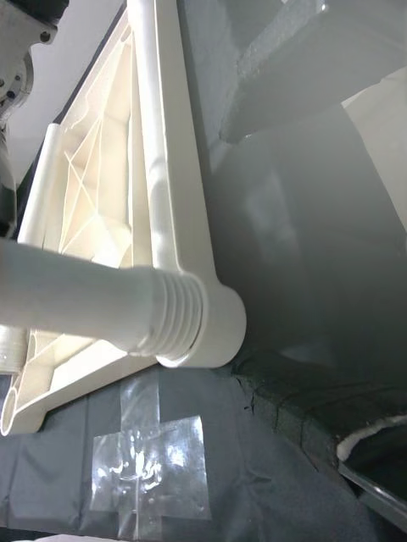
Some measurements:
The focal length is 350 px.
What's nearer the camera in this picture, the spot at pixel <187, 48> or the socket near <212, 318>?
socket near <212, 318>
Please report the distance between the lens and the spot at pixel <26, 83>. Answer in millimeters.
227
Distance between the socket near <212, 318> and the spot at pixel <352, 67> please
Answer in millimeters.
127
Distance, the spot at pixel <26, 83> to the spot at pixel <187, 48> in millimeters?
186
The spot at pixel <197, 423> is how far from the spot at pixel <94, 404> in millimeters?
138
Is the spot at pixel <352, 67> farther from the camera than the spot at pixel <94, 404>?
no
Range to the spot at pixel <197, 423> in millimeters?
208
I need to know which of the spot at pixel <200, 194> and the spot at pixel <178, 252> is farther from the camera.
spot at pixel <200, 194>
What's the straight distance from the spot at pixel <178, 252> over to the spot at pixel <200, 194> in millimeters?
62
